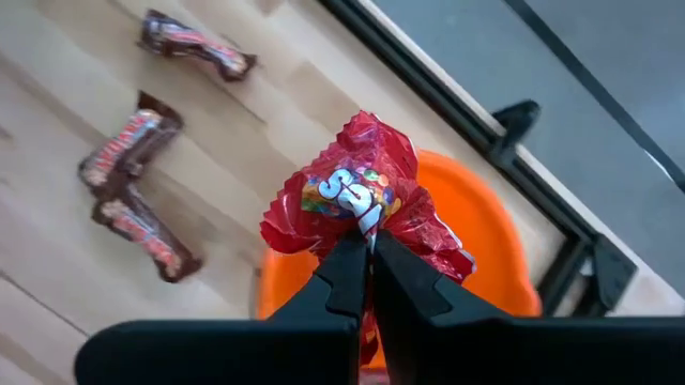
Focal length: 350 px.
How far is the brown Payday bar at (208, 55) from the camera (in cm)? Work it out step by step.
Real span ≈ 9.6 cm
Endpoints: (142, 25), (246, 73)
Apparent span = √((246 - 142)² + (73 - 25)²) = 115 px
Depth = focal length × real span / apparent span = 350 × 9.6 / 115 = 29.2 cm
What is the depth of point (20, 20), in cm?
28.7
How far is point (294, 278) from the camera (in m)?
0.191
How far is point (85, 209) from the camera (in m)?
0.287
